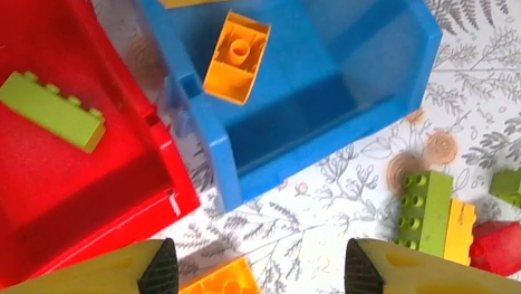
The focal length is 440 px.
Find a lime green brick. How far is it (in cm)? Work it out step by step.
Location: (49, 108)
Endpoints: (42, 126), (61, 94)
Size in the image = sqrt((61 - 42)^2 + (126 - 94)^2) = 37 px
True size ≈ 2.3 cm
Depth = focal length * true size / size in the image = 440 * 2.3 / 37 = 27.4 cm
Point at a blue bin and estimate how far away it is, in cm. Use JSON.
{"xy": [384, 88], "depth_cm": 30.6}
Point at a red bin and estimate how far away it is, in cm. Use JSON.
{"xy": [116, 167], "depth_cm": 30.1}
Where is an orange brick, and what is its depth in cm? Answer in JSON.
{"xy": [237, 55], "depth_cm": 30.5}
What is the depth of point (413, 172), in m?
0.348
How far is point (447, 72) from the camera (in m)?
0.378
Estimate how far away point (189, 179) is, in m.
0.261
